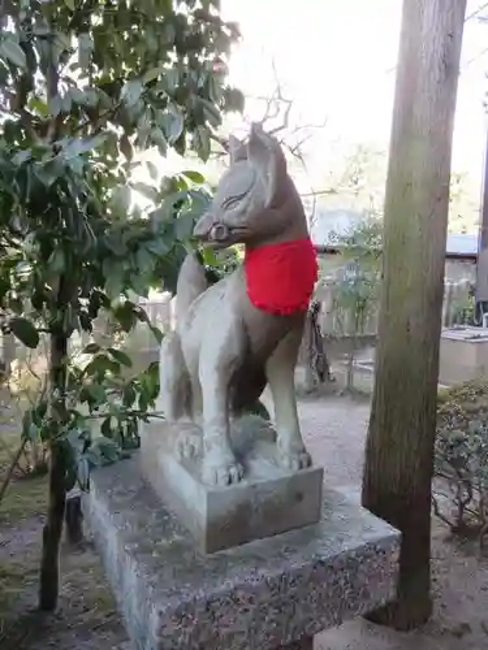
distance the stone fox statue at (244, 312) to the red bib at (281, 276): 0.4ft
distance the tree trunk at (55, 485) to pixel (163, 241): 2.9ft
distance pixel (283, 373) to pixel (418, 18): 4.3ft
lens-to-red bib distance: 6.0ft
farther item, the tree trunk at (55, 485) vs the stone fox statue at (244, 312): The tree trunk
